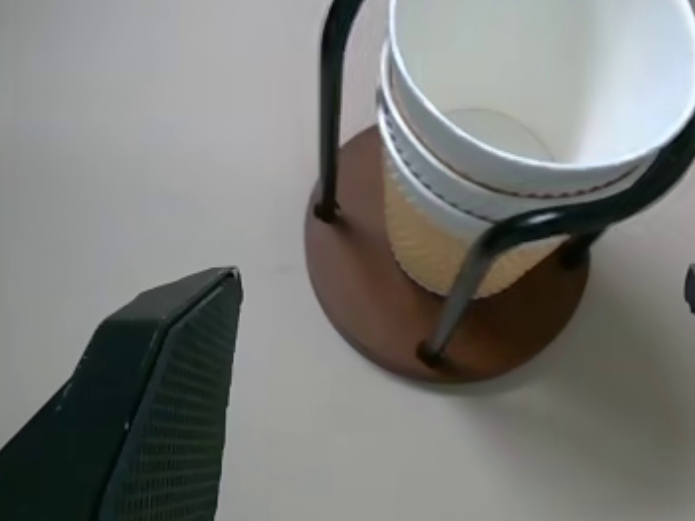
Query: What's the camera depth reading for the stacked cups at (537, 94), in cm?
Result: About 22.3cm.
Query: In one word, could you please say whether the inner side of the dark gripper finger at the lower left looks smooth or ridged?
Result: Ridged
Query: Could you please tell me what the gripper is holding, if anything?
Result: Nothing
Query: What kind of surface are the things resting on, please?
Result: A plain, pale surface
